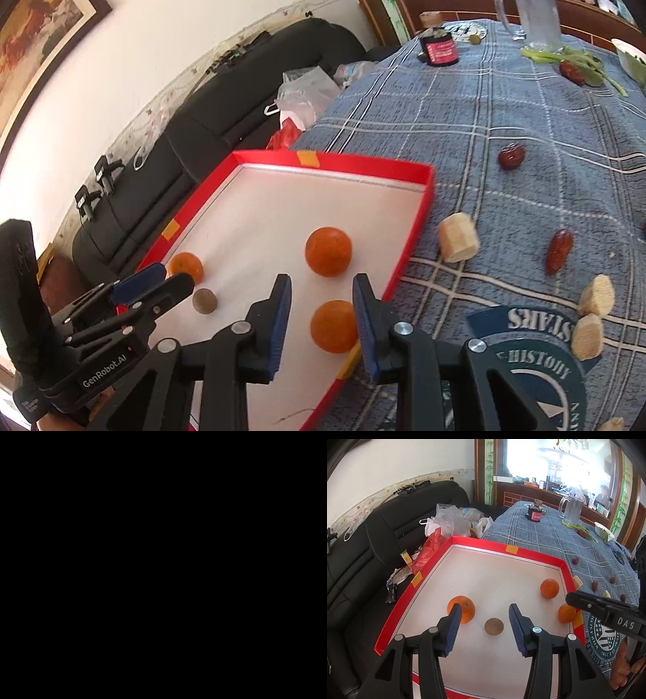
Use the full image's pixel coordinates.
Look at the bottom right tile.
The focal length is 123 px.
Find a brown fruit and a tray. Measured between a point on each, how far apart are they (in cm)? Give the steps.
Brown fruit: at (494, 626), depth ≈ 13.7 cm
Tray: at (565, 567), depth ≈ 22.3 cm
Gap in the image plane ≈ 17.9 cm
Depth gap = 22.3 − 13.7 = 8.6 cm
Total distance = √(gap in the image plane² + depth gap²) = √(17.9² + 8.6²) = 19.9 cm
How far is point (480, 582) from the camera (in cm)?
20.7
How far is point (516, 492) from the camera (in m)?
0.971
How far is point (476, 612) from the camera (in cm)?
16.7
